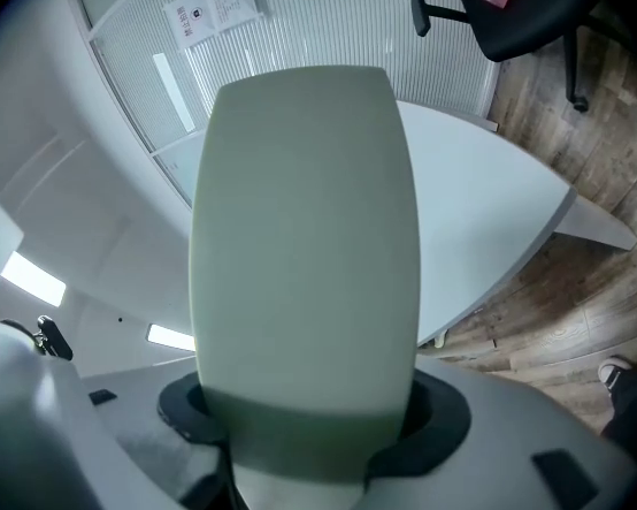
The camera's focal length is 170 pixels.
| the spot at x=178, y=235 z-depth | 1820 millimeters |
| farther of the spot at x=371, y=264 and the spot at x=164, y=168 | the spot at x=164, y=168 |
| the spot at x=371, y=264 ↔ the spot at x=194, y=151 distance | 1494 millimeters |
